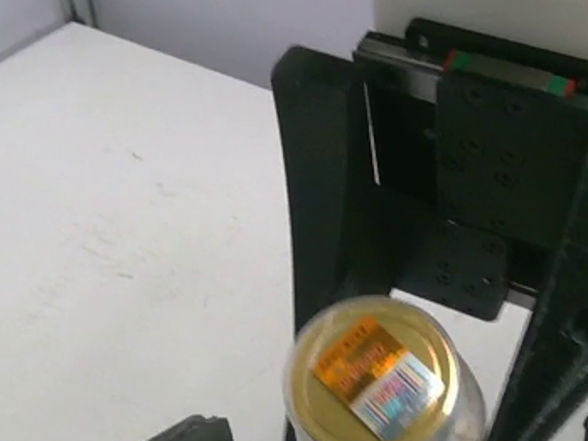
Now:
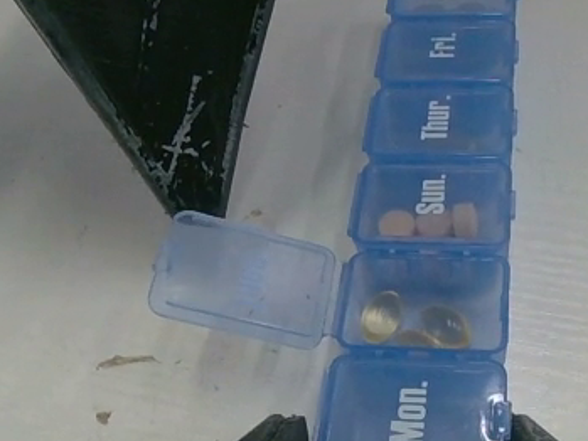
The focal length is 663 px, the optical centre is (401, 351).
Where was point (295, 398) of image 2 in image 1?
out of view
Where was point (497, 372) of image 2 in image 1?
out of view
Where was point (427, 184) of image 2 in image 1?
out of view
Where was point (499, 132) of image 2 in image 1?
out of view
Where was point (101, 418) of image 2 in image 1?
out of view
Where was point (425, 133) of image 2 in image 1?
out of view
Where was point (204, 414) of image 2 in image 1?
out of view
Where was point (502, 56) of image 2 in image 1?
out of view
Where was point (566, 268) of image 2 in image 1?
out of view
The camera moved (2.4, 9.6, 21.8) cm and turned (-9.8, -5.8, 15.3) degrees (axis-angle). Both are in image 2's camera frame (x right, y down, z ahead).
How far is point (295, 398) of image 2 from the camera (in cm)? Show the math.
Match in image 1: out of view, so can't triangulate
Depth ~ 16.7 cm
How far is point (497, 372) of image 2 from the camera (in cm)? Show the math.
Match in image 1: out of view, so can't triangulate
Depth ~ 14.0 cm
